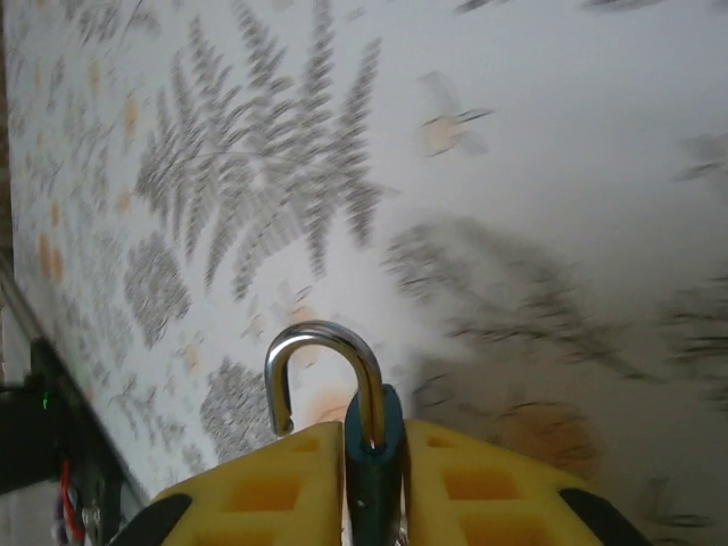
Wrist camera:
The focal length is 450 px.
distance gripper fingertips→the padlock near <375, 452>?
1.0 cm
